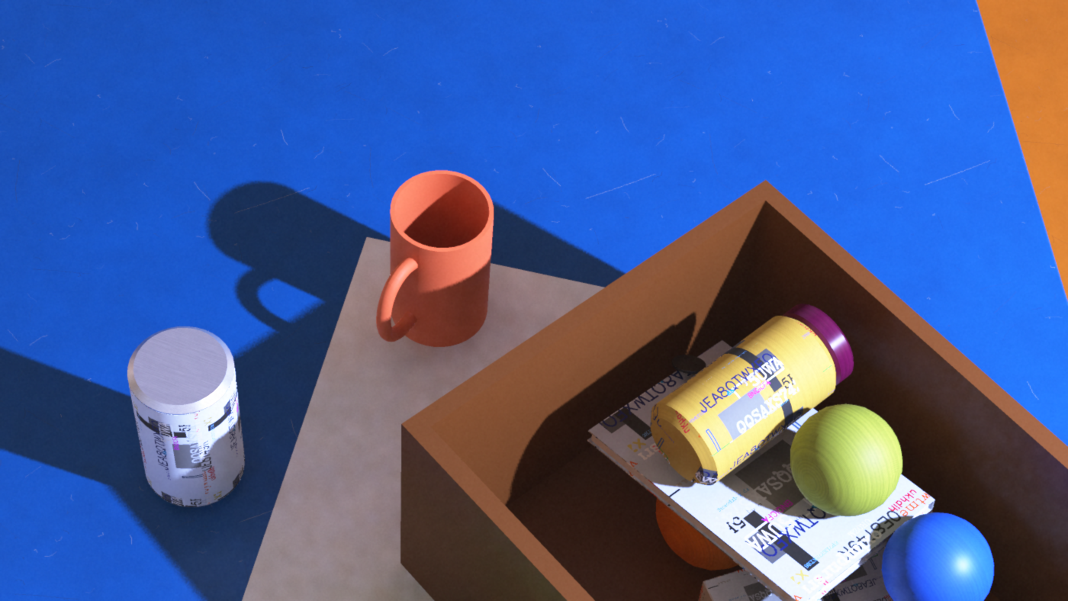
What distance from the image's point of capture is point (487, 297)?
144.9 centimetres

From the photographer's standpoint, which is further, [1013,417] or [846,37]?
[846,37]

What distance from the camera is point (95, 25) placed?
1.606 m

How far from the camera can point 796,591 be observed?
48.17 inches

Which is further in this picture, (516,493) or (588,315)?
(516,493)

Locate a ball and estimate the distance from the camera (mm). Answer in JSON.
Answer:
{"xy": [937, 560], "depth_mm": 1217}

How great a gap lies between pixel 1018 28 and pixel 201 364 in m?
1.963

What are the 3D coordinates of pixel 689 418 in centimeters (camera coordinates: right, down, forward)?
(9.3, 7.1, 123.9)

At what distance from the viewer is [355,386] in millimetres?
1423

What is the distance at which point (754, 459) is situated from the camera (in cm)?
129.7

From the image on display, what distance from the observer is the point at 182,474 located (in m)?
1.322

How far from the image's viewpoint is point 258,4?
1.629 meters

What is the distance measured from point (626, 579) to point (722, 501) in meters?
0.109

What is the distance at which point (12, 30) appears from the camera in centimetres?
159.9

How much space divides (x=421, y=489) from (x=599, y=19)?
0.538m

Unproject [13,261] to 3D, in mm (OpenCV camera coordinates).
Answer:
(-372, -28, 1469)

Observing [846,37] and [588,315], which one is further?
[846,37]

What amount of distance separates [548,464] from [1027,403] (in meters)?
0.348

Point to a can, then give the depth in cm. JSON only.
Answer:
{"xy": [187, 416], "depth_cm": 126.7}
